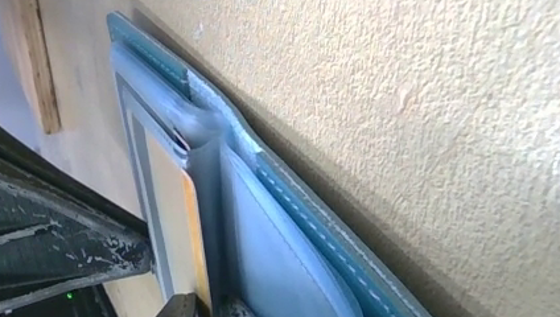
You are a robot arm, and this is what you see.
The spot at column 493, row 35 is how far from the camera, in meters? Around 0.07 meters.
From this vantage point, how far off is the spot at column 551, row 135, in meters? Around 0.07 meters.
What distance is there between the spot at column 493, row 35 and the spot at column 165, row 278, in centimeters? Around 14 centimeters.
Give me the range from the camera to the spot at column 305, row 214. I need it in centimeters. Around 10 centimeters.
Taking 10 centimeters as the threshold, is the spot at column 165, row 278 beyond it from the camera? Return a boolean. True
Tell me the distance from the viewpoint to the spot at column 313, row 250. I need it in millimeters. Around 100 millimeters.
